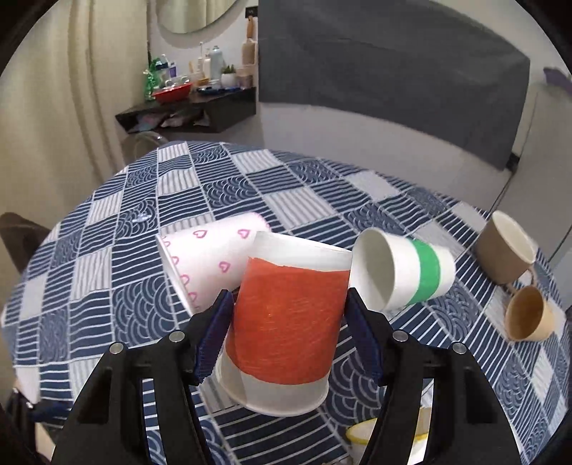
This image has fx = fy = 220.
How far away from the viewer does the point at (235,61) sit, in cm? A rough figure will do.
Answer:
73 centimeters
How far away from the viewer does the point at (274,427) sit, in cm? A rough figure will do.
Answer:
11 centimeters
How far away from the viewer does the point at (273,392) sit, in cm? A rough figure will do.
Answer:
9 centimeters
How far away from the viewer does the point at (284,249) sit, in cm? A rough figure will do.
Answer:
10 centimeters
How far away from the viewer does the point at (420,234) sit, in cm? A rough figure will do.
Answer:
26 centimeters
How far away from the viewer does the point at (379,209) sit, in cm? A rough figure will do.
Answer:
30 centimeters
